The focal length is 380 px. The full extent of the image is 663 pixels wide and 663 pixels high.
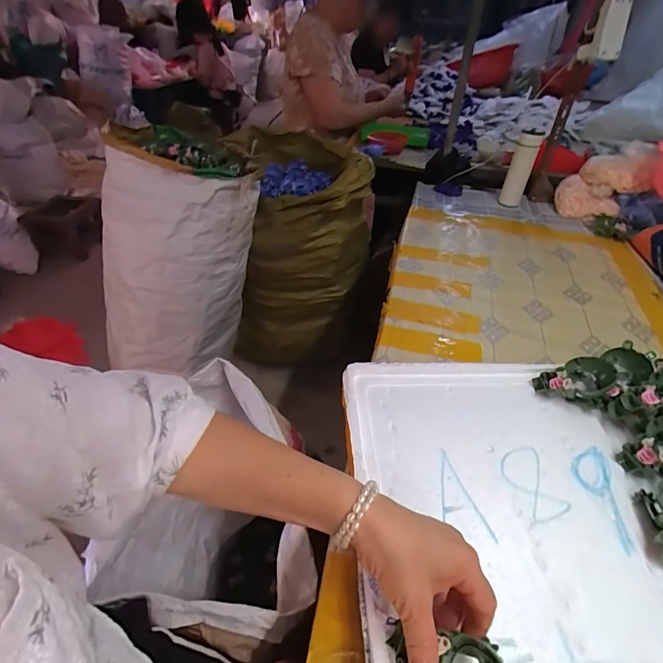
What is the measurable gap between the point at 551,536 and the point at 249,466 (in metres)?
0.305

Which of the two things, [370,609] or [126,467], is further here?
[370,609]

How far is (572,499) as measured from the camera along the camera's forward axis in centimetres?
40.1

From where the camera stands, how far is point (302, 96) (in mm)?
1567

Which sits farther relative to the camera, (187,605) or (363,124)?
(363,124)

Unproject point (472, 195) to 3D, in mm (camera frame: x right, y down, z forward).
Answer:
(413, -397, 1111)

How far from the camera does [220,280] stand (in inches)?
35.10

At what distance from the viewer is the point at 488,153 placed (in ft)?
3.922

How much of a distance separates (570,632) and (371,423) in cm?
25.1

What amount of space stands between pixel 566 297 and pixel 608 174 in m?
0.482

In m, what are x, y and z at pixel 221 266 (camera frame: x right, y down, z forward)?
(-0.252, -0.150, 0.873)

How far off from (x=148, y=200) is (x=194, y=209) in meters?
0.091

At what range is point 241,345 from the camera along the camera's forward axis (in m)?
1.309

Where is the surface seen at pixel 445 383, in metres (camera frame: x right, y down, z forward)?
(0.156, 0.072, 0.522)

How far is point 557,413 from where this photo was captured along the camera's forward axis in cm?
49.0

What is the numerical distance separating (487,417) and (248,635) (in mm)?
367

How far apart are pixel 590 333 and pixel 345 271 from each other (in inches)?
25.54

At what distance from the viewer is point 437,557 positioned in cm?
27.5

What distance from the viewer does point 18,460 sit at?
0.204 metres

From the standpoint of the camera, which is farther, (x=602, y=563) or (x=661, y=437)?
(x=661, y=437)

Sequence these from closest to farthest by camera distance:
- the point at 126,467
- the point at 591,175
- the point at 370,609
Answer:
1. the point at 126,467
2. the point at 370,609
3. the point at 591,175

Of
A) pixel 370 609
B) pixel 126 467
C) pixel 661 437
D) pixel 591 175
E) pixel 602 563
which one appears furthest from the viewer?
pixel 591 175

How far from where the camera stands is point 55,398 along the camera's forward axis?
232mm
